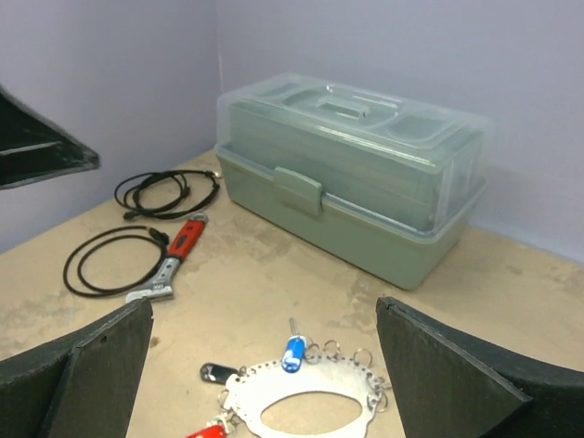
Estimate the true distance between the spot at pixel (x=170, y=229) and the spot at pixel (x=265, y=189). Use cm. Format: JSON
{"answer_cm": 19.4}
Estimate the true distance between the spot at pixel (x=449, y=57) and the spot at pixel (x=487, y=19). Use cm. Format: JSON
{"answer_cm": 7.2}
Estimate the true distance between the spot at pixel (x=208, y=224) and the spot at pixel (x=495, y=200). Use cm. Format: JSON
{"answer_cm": 51.1}
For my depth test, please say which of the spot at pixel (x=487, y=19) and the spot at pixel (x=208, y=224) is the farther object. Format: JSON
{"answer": "spot at pixel (x=208, y=224)"}
